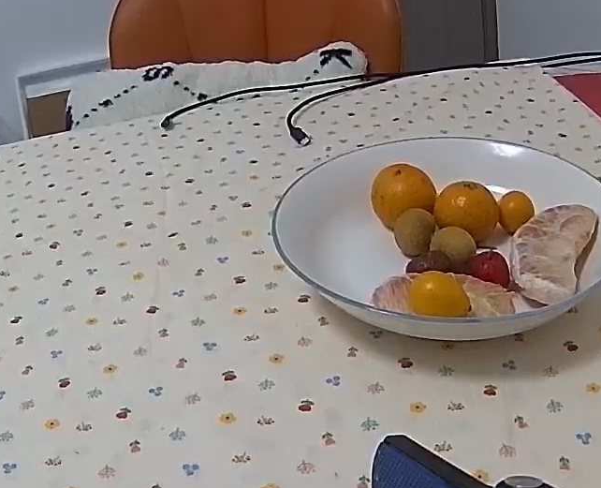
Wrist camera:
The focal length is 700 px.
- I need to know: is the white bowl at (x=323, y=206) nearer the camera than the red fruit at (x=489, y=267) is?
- No.
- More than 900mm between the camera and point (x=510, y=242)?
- No.
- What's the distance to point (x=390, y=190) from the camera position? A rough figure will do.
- 43cm.
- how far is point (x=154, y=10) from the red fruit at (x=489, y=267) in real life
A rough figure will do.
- 86cm.
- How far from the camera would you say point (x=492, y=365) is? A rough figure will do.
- 34cm.
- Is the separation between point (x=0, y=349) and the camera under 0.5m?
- Yes.
